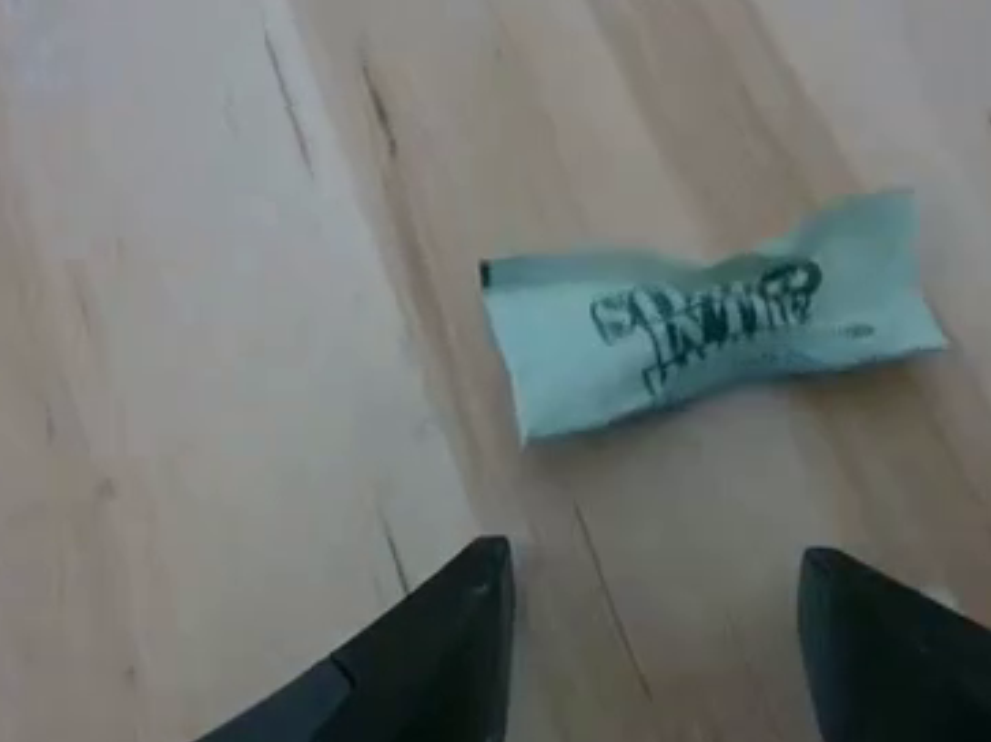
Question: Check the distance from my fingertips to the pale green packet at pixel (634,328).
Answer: approx 0.032 m

